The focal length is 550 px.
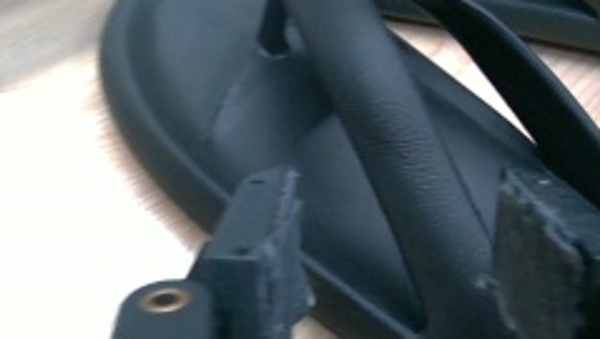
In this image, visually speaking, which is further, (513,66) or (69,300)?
(513,66)

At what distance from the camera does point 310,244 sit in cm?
16.6

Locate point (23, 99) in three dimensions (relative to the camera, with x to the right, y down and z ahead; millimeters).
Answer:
(-95, -24, 199)

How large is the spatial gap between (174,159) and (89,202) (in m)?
0.033

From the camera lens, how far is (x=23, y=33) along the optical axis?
0.214m

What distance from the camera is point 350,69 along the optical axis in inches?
6.23

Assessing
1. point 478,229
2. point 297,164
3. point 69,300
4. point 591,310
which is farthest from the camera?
point 297,164

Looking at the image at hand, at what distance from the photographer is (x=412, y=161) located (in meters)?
0.149

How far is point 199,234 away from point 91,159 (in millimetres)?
45

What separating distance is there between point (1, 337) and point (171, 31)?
0.115 metres

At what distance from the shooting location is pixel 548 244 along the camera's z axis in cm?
8.0

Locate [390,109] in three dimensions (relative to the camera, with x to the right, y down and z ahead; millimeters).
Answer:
(26, -17, 153)

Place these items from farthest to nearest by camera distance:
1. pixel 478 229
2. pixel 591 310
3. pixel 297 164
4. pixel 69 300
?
1. pixel 297 164
2. pixel 69 300
3. pixel 478 229
4. pixel 591 310

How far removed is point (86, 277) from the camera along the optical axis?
6.66 inches

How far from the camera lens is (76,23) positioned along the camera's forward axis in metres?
0.222

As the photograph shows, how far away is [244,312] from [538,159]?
15.8cm

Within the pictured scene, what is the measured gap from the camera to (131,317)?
0.228 feet

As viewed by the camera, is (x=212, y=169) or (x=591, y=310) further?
(x=212, y=169)

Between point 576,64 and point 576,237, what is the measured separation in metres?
0.233

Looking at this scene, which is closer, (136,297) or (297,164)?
(136,297)

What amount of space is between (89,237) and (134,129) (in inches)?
1.47

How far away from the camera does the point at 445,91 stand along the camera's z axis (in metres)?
0.207

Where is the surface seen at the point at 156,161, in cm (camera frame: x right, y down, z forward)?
(-4.6, -0.2, 18.0)
